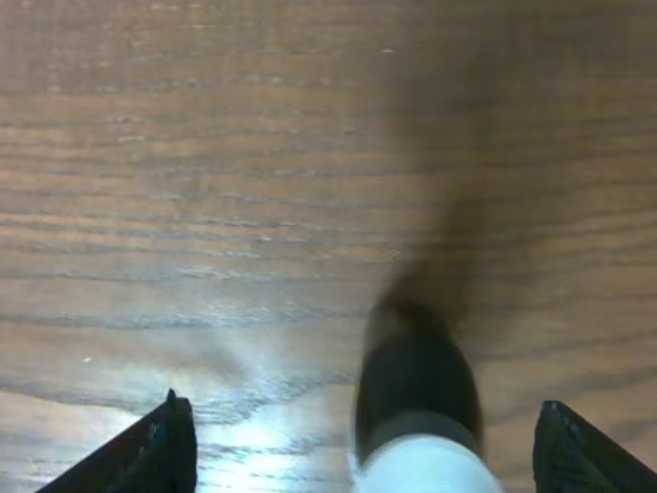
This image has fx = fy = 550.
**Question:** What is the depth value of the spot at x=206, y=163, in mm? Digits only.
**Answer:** 201

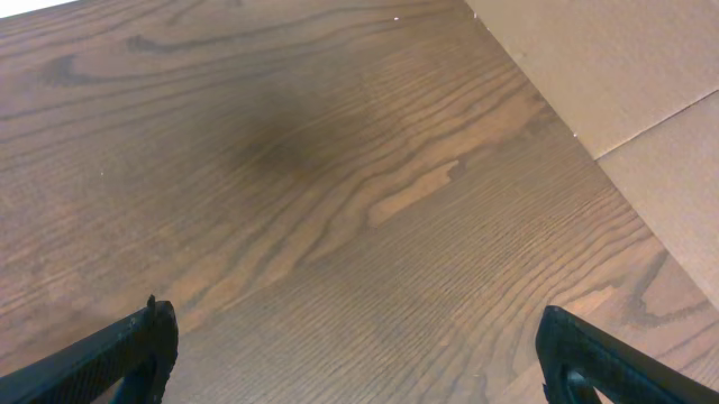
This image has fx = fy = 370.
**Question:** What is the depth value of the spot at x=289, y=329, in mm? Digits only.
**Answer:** 298

